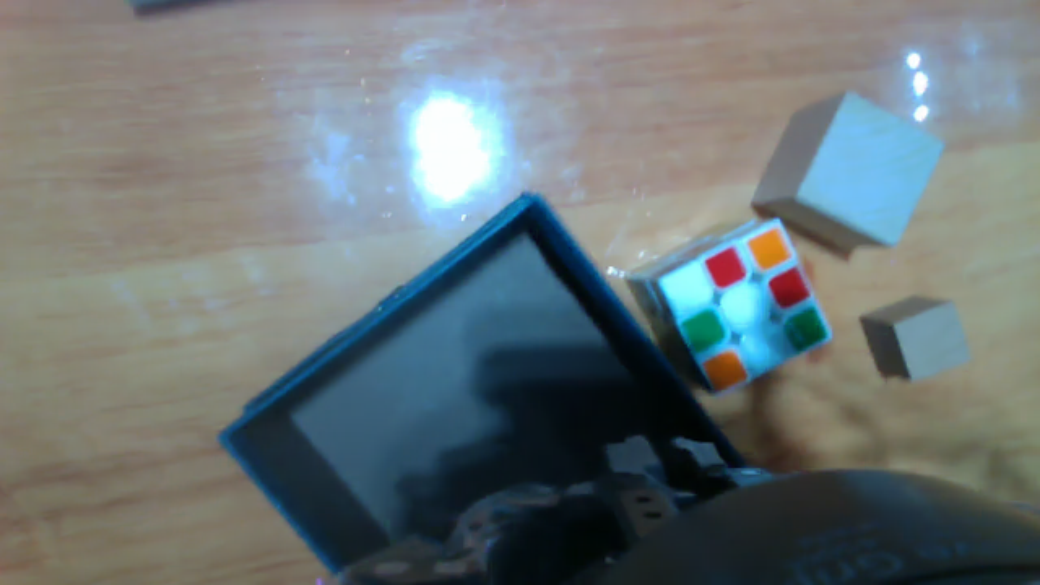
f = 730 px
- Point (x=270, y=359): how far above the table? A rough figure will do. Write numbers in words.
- zero centimetres
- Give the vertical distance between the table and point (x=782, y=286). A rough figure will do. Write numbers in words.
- six centimetres
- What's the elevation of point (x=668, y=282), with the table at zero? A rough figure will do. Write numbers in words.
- six centimetres
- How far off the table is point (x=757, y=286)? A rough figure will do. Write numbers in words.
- six centimetres
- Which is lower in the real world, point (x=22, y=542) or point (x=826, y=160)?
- point (x=22, y=542)
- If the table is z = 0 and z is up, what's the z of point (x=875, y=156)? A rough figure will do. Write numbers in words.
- five centimetres
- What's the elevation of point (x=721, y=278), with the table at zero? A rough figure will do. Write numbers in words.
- six centimetres
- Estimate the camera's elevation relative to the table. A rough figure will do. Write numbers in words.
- thirty-four centimetres
